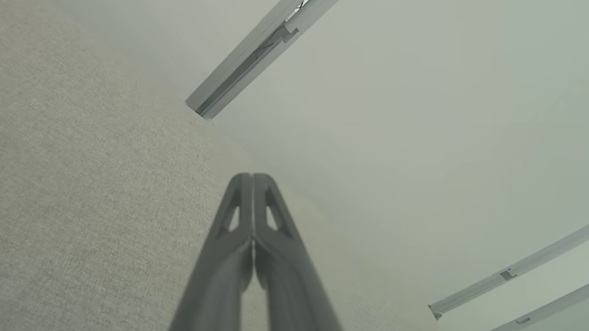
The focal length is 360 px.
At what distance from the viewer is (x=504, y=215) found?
1019mm

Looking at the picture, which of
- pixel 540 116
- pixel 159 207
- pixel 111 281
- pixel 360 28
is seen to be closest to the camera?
pixel 111 281

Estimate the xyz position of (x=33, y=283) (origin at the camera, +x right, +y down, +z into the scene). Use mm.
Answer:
(-127, 58, 161)

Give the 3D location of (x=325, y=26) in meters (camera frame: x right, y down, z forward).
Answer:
(0.060, -0.270, 0.691)

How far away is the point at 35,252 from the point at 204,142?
9.01 inches

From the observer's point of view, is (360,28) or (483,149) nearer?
(360,28)

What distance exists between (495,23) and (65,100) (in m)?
0.773

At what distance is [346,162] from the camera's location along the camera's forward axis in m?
0.872

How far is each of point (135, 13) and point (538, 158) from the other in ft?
3.195

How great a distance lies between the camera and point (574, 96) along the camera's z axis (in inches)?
32.72

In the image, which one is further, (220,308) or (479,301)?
(479,301)

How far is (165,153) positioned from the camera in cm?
31.1

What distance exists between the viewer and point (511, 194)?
978mm

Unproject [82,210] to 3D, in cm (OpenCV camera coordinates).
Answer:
(-12.9, 2.8, 20.5)

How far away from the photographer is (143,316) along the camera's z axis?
198 mm

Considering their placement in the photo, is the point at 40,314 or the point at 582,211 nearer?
the point at 40,314

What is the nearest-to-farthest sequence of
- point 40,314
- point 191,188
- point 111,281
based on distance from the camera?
1. point 40,314
2. point 111,281
3. point 191,188

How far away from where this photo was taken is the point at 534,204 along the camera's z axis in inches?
39.52

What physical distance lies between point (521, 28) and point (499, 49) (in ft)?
0.173

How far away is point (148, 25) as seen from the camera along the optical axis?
63.7 centimetres

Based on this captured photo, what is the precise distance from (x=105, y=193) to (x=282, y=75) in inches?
21.99

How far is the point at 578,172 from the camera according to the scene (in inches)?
37.68

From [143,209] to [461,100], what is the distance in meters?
0.756
